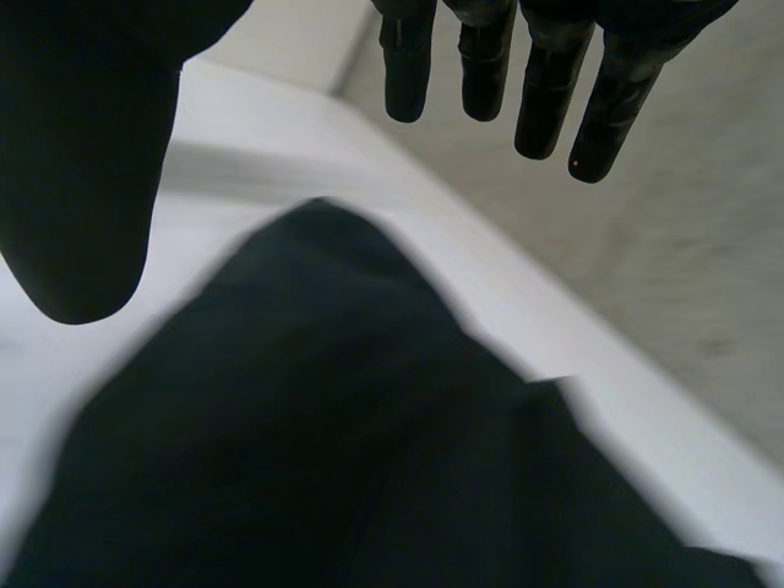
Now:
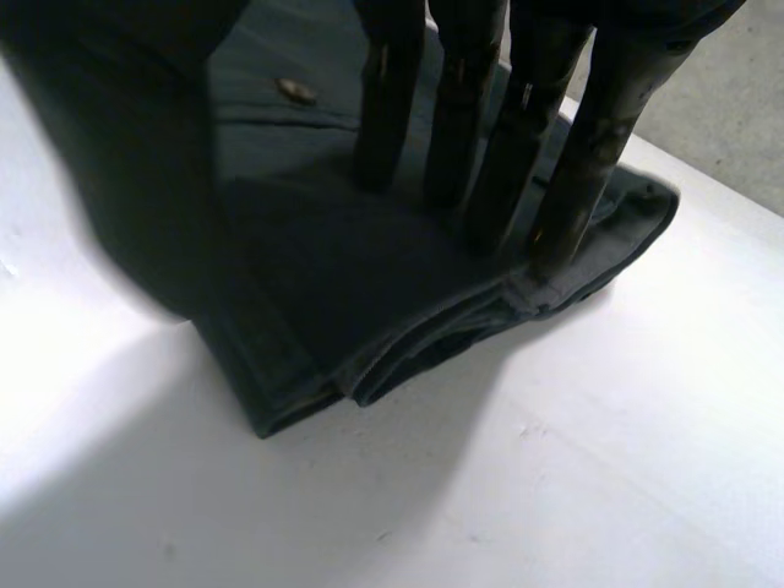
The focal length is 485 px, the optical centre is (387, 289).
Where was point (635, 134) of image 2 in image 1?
[730, 435]
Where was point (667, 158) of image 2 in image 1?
[763, 472]
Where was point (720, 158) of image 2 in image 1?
out of view
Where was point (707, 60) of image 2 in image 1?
out of view
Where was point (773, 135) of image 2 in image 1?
out of view
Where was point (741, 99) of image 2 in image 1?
out of view
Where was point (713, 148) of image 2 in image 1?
out of view
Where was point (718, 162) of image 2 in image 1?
out of view
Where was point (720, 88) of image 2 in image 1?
out of view
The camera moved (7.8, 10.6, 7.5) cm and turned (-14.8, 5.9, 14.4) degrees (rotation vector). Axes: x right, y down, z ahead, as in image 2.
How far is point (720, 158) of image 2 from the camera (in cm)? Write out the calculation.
Same point in image 1: out of view, so can't triangulate
Depth by eye ≈ 56.2 cm
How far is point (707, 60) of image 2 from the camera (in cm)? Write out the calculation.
Same point in image 1: out of view, so can't triangulate
Depth by eye ≈ 52.7 cm
